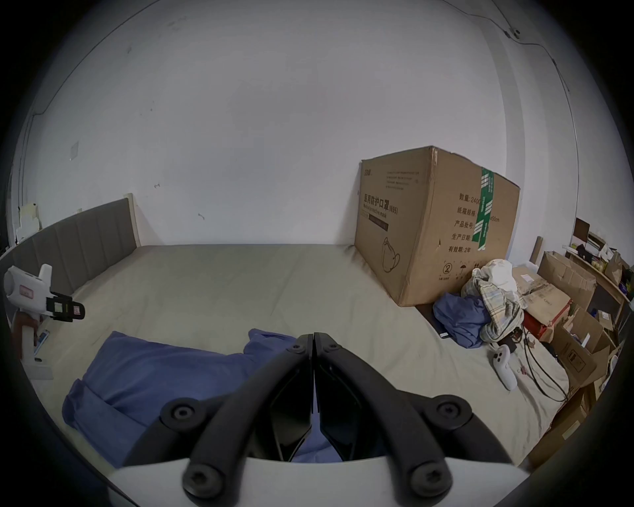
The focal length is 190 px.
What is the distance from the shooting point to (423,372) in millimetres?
324

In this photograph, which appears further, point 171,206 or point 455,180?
point 171,206

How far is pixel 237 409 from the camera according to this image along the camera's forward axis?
0.043m

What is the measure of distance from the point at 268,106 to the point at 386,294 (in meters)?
1.081

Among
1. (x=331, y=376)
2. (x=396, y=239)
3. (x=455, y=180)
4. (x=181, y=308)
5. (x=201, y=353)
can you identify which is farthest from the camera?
(x=396, y=239)

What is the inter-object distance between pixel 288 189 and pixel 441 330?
3.097 feet

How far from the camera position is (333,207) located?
1044mm

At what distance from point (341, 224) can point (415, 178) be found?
2.065ft

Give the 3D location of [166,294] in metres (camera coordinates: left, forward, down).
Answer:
(0.537, 0.519, 0.144)

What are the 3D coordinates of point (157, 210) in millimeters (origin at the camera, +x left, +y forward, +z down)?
(1046, 912, -288)

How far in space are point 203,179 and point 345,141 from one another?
833 mm

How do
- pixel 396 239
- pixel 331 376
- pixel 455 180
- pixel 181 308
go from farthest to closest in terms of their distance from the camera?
1. pixel 396 239
2. pixel 181 308
3. pixel 455 180
4. pixel 331 376

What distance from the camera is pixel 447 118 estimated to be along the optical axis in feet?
2.767

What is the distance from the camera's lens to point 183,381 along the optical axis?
26.1cm

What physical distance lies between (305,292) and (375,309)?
234 millimetres

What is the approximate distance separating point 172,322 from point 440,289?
2.818 feet

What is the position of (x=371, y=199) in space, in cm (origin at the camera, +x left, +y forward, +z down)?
(-25.5, 83.8, -25.8)

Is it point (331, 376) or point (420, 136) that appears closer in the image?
point (331, 376)

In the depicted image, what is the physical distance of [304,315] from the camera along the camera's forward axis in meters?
0.514

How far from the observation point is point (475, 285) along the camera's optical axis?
0.455m

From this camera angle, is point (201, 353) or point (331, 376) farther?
point (201, 353)

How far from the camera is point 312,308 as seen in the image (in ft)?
1.784

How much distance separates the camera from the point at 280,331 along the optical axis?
447 millimetres
